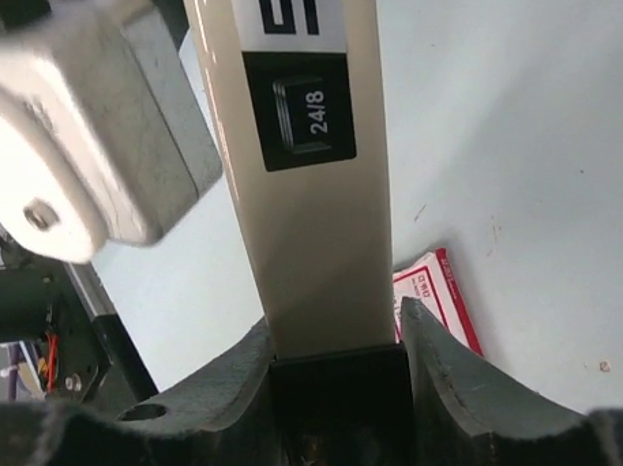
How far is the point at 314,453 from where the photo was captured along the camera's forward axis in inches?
4.22

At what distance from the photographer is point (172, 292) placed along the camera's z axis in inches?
15.10

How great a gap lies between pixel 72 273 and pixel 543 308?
0.394m

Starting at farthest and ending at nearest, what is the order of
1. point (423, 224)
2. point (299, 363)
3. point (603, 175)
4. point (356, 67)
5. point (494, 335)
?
point (423, 224)
point (494, 335)
point (603, 175)
point (299, 363)
point (356, 67)

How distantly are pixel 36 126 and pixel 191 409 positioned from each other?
5.0 centimetres

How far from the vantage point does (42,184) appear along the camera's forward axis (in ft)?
0.295

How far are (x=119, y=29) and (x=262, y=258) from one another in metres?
0.044

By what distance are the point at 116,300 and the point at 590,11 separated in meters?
0.377

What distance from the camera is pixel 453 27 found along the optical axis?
0.245 metres

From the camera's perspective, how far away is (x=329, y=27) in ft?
0.259

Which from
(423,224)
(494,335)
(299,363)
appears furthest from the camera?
(423,224)

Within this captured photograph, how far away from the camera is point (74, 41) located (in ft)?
0.267

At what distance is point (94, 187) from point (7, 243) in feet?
1.570

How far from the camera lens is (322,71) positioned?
8.2 centimetres

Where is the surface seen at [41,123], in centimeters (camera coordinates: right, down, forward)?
(-4.2, -1.7, 8.6)

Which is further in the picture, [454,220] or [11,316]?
[11,316]

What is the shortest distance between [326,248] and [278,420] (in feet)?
0.121

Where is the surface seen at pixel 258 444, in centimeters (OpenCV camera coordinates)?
(-0.9, 3.4, 8.5)

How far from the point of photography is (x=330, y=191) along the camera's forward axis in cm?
9.2

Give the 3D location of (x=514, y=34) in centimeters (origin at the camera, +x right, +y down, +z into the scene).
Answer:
(8.9, -8.7, 22.6)

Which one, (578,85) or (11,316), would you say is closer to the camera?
(578,85)

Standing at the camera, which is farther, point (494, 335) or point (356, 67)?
point (494, 335)

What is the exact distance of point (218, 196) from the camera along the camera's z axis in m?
0.352
